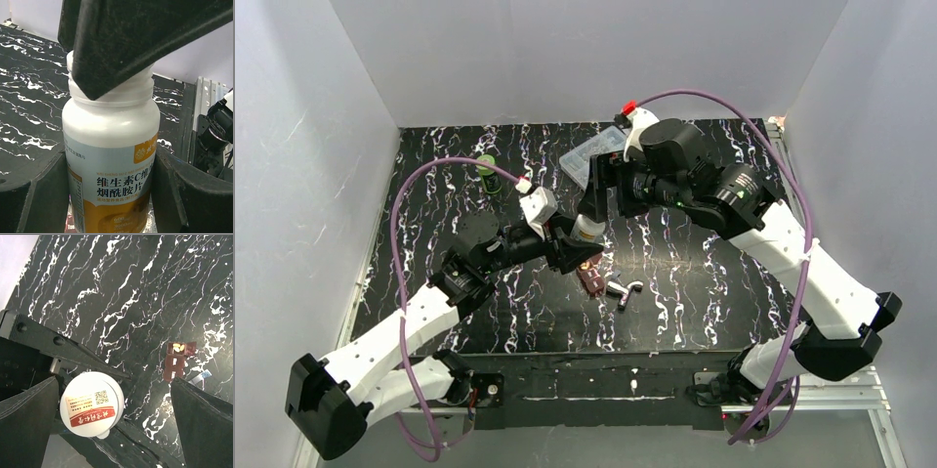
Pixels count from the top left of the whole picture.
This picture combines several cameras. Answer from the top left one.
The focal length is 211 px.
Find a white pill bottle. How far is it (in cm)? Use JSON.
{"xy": [110, 141], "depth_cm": 8.7}
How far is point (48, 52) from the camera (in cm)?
69.9
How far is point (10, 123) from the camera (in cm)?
49.1
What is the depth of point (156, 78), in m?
0.701
